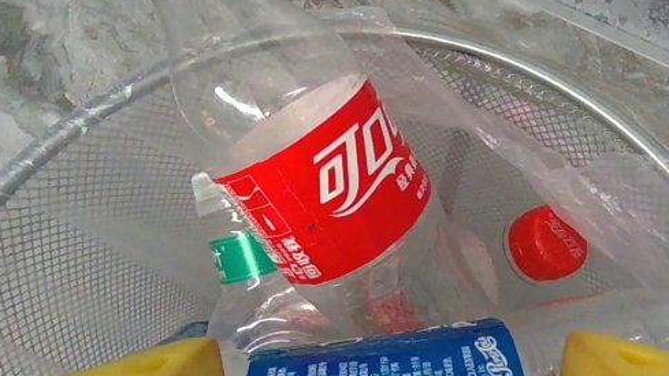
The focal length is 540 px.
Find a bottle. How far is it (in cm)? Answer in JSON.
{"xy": [293, 130], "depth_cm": 15.8}
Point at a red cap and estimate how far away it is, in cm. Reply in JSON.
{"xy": [545, 248], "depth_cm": 21.4}
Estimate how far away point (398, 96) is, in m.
0.211
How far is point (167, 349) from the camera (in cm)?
8.5
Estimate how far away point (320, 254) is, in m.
0.168
